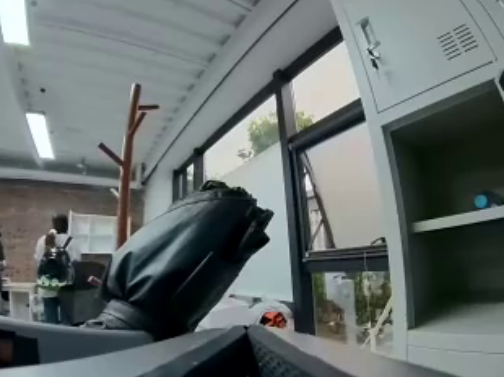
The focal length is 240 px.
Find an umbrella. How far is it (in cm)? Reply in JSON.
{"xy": [184, 257], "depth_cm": 16.8}
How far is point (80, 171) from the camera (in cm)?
368.2
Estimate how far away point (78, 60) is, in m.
1.781
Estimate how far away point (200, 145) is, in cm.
315.8
